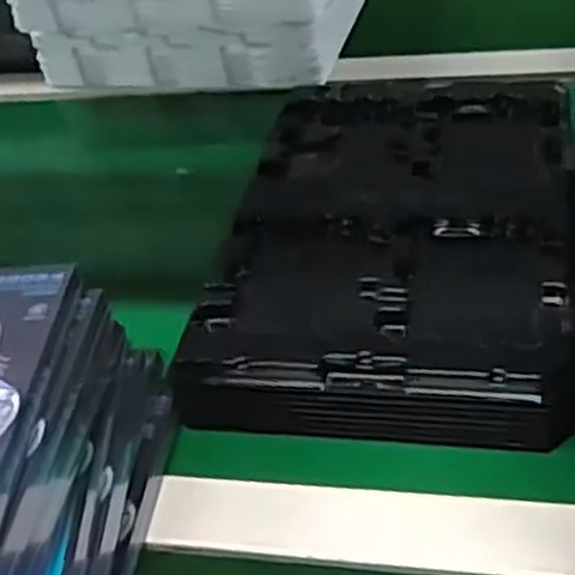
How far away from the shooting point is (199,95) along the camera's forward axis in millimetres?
803

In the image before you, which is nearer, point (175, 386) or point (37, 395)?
point (37, 395)

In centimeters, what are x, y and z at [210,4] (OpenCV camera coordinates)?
(-6.6, -24.3, 71.9)

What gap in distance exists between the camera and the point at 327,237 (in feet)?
1.73

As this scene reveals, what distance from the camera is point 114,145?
87.0cm

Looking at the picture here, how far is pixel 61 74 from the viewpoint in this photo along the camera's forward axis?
82.3 cm

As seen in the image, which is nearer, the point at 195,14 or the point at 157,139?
the point at 195,14

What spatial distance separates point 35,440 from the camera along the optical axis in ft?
1.14

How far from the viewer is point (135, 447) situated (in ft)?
1.47

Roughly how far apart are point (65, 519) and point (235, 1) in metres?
0.49

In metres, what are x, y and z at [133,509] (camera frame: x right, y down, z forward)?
(-0.077, 0.111, 0.435)

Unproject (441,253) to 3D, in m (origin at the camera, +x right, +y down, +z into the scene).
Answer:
(0.092, -0.021, 0.503)

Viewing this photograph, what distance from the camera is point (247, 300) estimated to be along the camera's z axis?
51.0cm

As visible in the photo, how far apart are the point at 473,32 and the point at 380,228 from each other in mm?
616

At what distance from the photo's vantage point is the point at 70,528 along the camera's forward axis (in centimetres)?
37.1

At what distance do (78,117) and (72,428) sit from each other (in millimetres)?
550

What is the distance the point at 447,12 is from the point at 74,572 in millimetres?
861

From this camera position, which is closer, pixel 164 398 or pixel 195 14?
pixel 164 398

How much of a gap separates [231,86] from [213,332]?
353 millimetres

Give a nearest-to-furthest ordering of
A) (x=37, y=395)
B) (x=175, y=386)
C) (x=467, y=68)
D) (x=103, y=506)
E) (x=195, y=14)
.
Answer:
1. (x=37, y=395)
2. (x=103, y=506)
3. (x=175, y=386)
4. (x=195, y=14)
5. (x=467, y=68)

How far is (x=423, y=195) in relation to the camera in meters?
0.54

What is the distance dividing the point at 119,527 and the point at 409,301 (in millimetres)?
192

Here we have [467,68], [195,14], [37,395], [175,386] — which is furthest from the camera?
[467,68]
